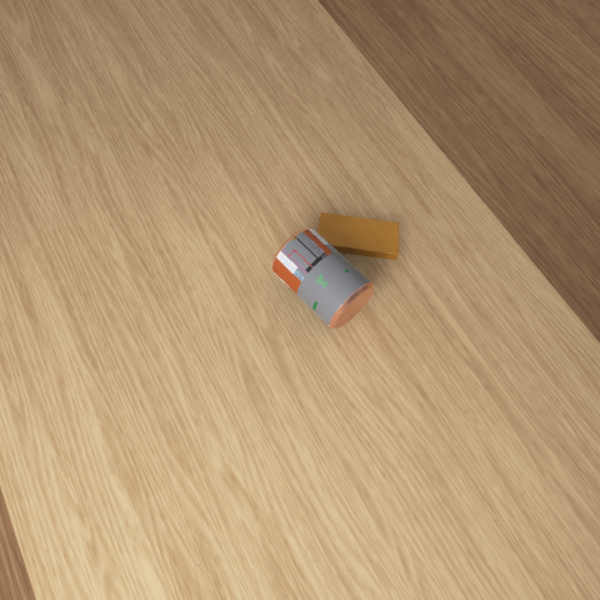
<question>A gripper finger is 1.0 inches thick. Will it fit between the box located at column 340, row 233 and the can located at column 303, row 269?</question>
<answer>no</answer>
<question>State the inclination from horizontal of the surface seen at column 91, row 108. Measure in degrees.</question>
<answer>0</answer>
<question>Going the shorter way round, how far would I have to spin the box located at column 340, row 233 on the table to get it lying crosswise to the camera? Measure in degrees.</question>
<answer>5</answer>
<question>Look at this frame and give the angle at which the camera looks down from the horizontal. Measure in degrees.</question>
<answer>60</answer>
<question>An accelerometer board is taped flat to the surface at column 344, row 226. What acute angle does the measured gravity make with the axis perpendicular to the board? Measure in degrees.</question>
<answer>0</answer>
